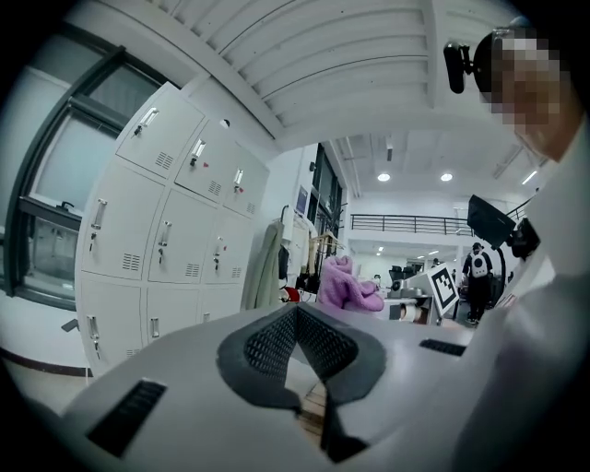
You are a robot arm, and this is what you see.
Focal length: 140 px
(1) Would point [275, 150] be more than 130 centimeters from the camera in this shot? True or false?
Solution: true
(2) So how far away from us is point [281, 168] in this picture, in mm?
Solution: 1953 millimeters
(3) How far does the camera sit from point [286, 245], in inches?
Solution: 65.8 inches
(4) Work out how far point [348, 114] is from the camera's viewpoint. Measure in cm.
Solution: 115.6 centimeters
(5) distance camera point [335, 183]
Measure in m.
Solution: 5.548 meters
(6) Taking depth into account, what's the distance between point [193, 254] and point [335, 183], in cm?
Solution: 585.6 centimeters
